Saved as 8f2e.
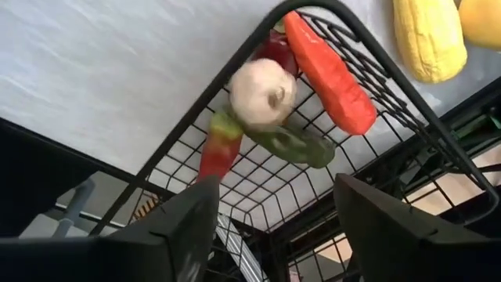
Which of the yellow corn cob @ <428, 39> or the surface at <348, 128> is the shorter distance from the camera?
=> the yellow corn cob @ <428, 39>
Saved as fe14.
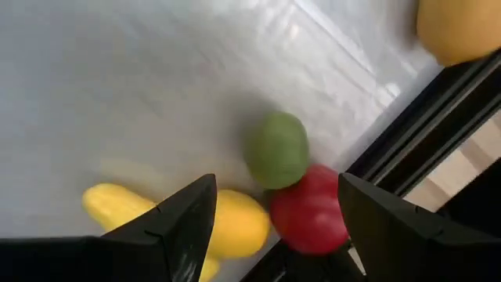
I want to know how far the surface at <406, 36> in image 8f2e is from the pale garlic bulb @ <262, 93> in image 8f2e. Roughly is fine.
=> 132 millimetres
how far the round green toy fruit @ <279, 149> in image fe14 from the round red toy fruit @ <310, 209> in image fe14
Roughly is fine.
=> 49 millimetres
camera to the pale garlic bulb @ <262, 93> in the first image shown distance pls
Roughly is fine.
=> 189 millimetres
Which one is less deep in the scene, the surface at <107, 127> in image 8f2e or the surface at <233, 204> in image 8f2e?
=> the surface at <107, 127> in image 8f2e
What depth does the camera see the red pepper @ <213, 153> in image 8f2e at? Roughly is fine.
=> 267 millimetres
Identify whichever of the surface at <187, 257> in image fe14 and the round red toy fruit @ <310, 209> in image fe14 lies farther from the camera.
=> the round red toy fruit @ <310, 209> in image fe14
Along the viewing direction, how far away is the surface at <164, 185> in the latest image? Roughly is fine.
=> 201 millimetres
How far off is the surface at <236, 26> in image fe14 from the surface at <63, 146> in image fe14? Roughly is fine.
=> 136 millimetres
